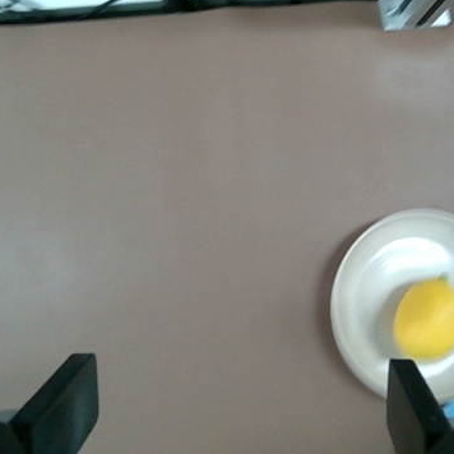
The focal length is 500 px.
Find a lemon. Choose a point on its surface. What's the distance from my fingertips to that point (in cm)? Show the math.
Where the fingertips would meet: pixel (243, 382), depth ≈ 16.4 cm
Lemon: pixel (430, 319), depth ≈ 48.1 cm
Forward = object depth - fingertip depth = 48.1 - 16.4 = 31.7 cm
Right of the fingertips ≈ 16.2 cm
Down from the fingertips ≈ 5.9 cm
Total distance = √(forward² + right² + down²) = √(31.7² + 16.2² + 5.9²) = 36.1 cm
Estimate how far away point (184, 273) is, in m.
0.514
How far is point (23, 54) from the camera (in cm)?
52.5
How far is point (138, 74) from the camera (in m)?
0.536
